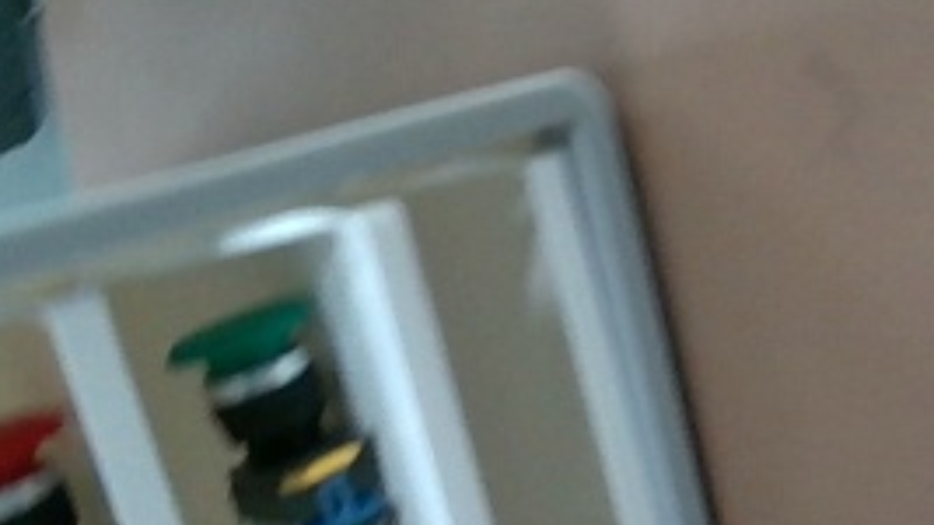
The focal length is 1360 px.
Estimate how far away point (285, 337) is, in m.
0.351
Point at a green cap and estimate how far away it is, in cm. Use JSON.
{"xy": [260, 334], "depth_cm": 34.4}
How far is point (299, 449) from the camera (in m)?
0.350
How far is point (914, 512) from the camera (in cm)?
34.5
